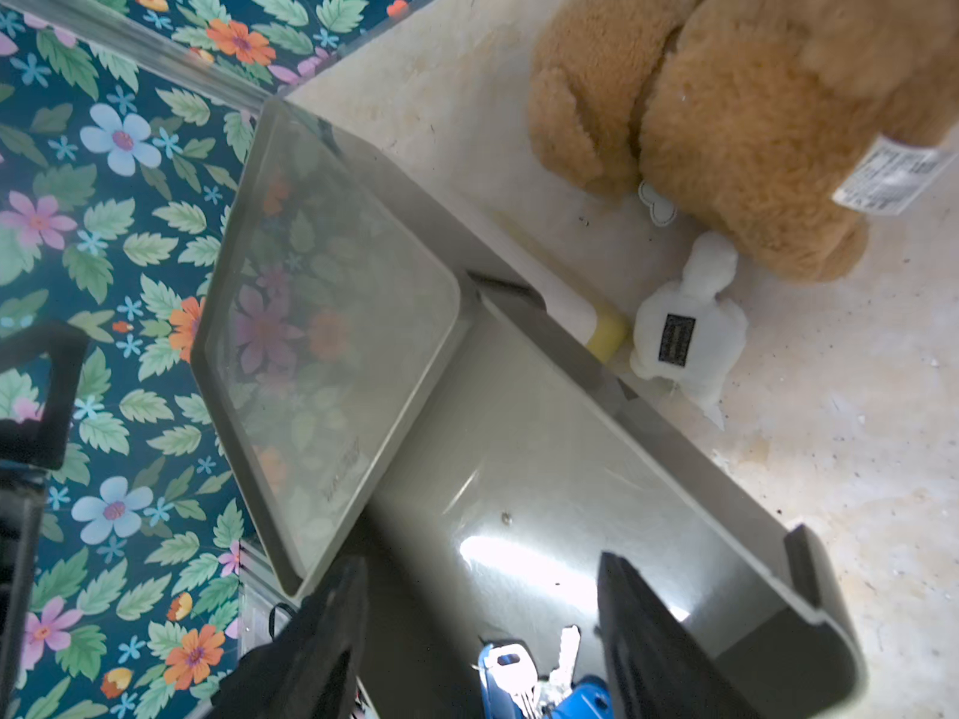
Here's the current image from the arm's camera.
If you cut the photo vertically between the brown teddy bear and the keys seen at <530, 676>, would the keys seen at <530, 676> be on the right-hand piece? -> no
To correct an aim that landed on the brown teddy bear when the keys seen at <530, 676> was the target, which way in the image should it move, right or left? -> left
